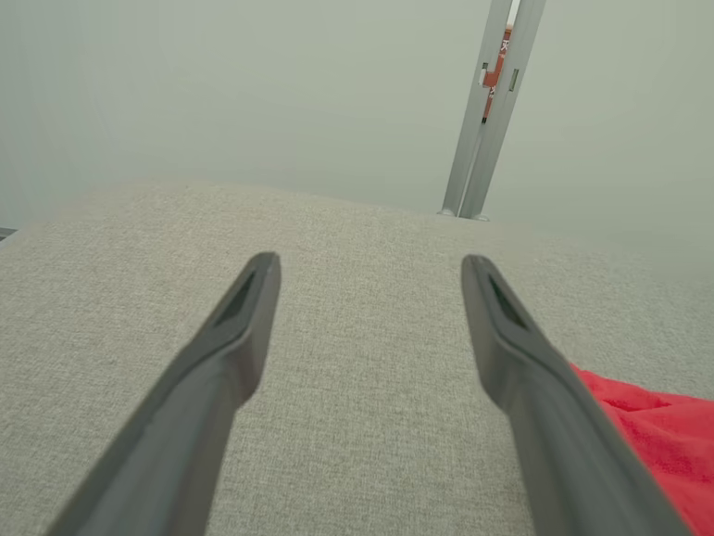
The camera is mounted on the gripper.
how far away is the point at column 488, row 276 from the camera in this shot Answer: 9.8 cm
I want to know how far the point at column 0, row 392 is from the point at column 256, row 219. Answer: 24.3 cm
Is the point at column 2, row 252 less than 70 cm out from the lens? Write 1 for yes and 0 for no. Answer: 1
